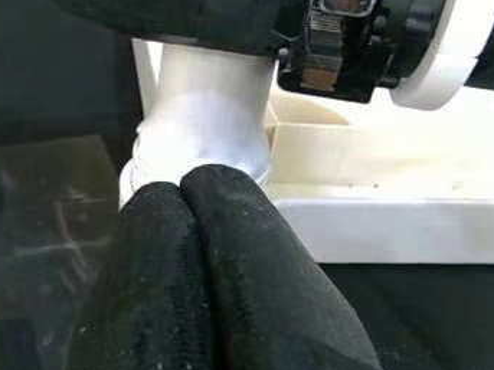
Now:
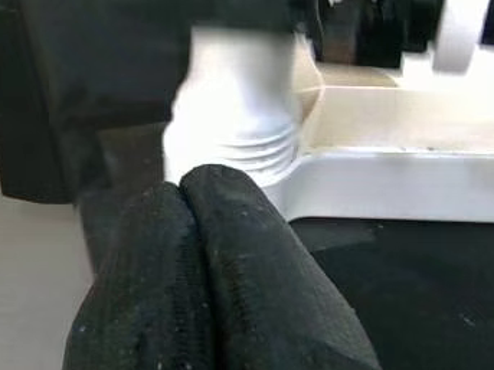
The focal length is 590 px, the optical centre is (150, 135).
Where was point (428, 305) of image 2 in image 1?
hidden
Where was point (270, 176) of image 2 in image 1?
hidden
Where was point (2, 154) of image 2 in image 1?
out of view
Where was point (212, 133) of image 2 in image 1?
moved
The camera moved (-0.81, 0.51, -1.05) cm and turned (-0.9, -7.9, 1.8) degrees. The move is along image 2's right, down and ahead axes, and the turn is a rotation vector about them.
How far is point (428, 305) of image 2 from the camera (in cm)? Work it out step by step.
In image 1: hidden, so can't triangulate
Depth ≈ 23.7 cm
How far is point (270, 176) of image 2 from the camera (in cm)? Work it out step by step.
In image 1: hidden, so can't triangulate
Depth ≈ 24.2 cm
